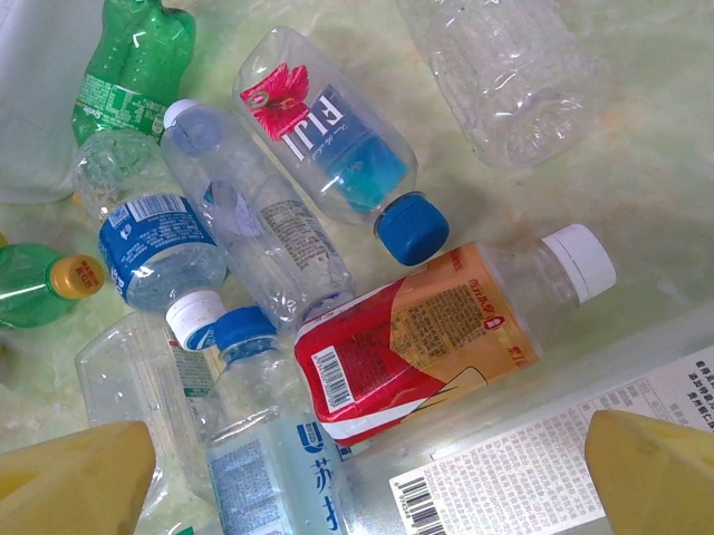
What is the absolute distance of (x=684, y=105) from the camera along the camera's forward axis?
0.667ft

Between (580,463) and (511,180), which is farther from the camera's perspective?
(511,180)

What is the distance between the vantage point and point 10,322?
305 millimetres

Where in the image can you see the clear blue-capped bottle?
(329,134)

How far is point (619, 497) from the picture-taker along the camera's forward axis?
8.2 cm

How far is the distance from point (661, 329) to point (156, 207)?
0.821 ft

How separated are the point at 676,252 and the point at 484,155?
95mm

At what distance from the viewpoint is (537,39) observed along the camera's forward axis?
175 mm

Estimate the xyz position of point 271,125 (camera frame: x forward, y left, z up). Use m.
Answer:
(0.236, 0.048, 0.078)

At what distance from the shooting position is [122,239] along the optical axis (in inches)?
9.46

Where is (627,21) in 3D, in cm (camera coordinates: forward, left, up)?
(22.3, -13.9, 12.8)

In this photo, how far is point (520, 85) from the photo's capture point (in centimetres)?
17.4

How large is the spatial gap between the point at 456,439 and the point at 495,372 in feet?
0.10

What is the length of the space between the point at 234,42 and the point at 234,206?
0.19 metres

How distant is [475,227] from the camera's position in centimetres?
22.9

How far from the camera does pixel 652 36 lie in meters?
0.22
